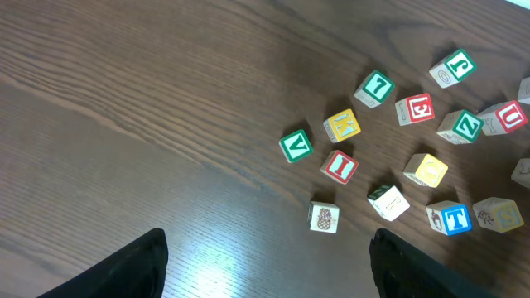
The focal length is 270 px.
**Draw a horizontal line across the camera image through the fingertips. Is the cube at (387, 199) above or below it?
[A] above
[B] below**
A

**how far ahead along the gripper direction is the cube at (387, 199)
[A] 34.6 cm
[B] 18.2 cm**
B

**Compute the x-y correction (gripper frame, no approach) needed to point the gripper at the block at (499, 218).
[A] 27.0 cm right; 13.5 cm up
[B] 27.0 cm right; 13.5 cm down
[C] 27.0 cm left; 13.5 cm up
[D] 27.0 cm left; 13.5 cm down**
B

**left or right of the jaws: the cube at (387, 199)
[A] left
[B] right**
B

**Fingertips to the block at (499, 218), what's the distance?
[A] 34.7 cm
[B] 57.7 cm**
A

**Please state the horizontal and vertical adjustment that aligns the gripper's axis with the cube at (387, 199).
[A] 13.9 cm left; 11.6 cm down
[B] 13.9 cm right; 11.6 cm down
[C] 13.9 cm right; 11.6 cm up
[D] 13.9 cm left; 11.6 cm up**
B

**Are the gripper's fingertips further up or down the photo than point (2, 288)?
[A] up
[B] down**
A

